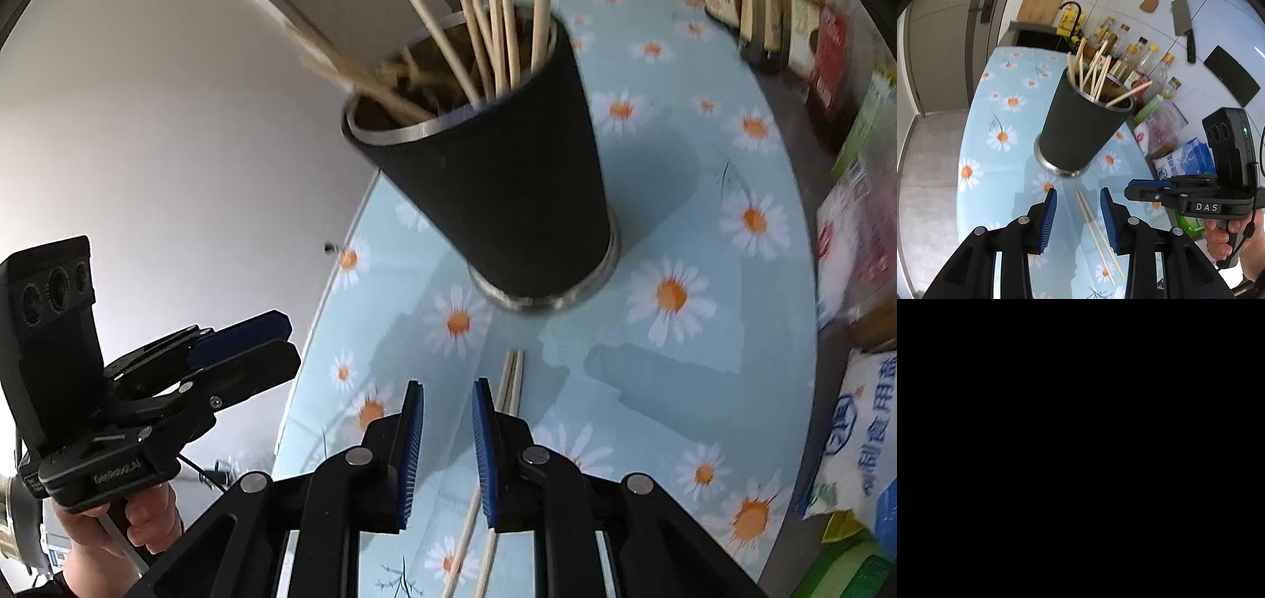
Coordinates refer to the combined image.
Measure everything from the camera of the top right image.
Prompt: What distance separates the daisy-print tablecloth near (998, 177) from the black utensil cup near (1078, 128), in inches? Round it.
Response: Around 6 inches, point to point.

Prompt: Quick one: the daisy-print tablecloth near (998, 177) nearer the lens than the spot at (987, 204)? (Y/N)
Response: N

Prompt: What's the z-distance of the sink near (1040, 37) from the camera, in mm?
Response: About 796 millimetres from the camera.

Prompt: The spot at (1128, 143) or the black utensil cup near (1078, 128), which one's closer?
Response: It looks like the black utensil cup near (1078, 128) is nearer.

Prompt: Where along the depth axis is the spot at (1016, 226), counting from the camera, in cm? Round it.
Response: 7 centimetres or so.

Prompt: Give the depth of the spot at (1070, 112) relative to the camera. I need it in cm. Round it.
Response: 17 centimetres or so.

